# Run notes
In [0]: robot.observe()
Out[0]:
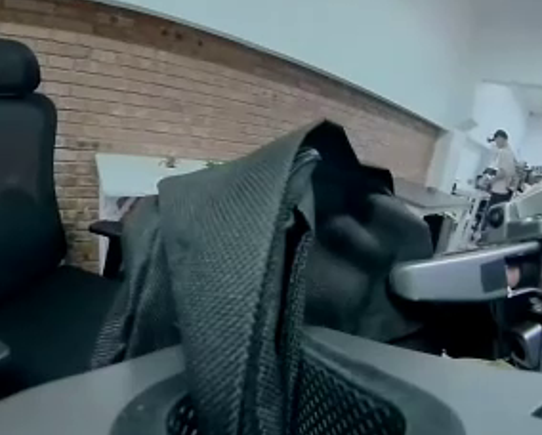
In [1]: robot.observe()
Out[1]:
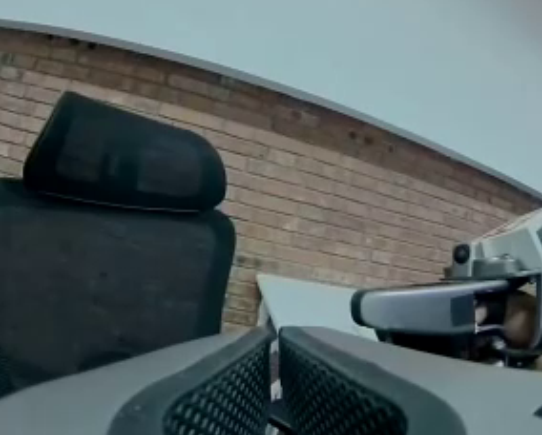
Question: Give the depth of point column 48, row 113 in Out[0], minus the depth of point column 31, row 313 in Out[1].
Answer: 1.3 feet.

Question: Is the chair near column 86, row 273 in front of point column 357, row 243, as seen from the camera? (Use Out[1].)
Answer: Yes.

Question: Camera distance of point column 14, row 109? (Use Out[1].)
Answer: About 2.7 feet.

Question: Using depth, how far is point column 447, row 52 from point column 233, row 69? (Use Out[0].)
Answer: About 8.1 feet.

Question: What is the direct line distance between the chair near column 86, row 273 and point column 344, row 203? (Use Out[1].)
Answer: About 3.1 feet.

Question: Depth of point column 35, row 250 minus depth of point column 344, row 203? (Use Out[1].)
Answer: About -2.6 feet.

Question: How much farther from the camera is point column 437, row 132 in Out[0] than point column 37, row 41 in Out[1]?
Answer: 7.6 feet.

